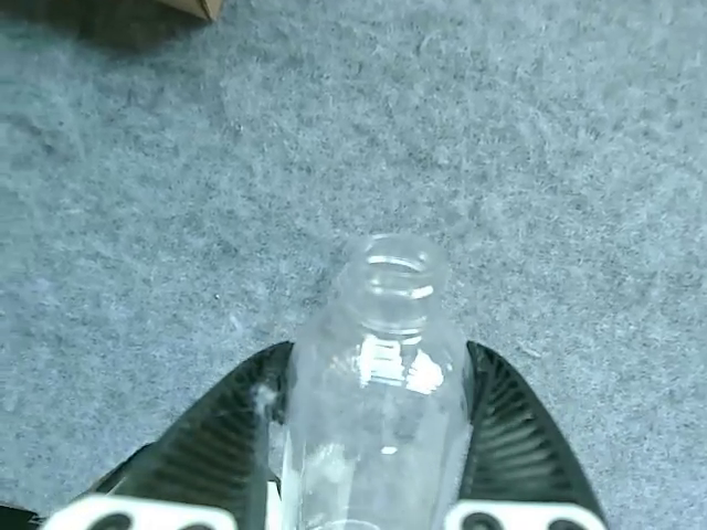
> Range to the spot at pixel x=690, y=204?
It's 251 mm away.
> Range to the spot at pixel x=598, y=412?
It's 267 mm away.
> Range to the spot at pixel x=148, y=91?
It's 213 mm away.
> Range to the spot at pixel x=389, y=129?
It's 228 mm away.
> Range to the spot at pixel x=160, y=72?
It's 212 mm away.
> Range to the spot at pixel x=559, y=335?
It's 256 mm away.
